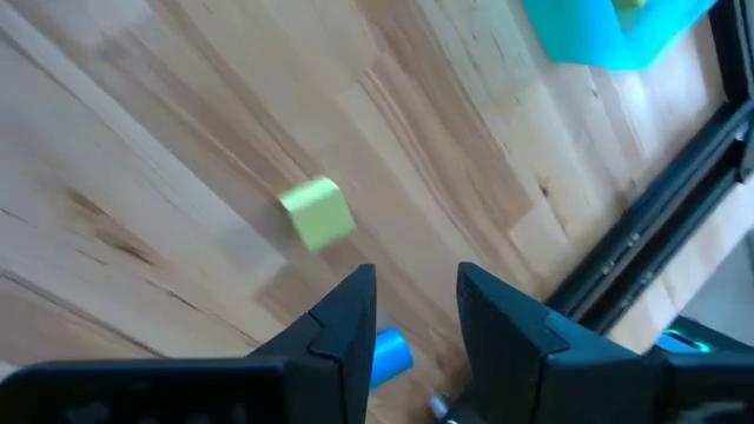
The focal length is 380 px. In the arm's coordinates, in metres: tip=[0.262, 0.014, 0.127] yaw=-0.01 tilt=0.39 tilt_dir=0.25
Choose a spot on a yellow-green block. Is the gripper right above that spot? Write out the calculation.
Yellow-green block: at (312, 201)
Spot straight below the gripper: (328, 198)
Offset right in the image ≈ -0.009 m
Offset up in the image ≈ -0.001 m
Image right, in the arm's axes = (cos(yaw), sin(yaw)) = (cos(-0.01), sin(-0.01)) = (1.000, -0.010)
Image up, in the arm's axes = (-sin(yaw), cos(yaw)) = (0.010, 1.000)
Move = offset right · image right + offset up · image up = -0.009 · (1.000, -0.010) + (-0.001) · (0.010, 1.000) = (-0.009, -0.001) m
Target = tip + move = (0.262, 0.014) + (-0.009, -0.001) = (0.253, 0.013) m
Length of the move = √((-0.009)² + (-0.001)²) = 0.009 m
Lined up (within 0.02 m)? 0.009 < 0.02, so yes
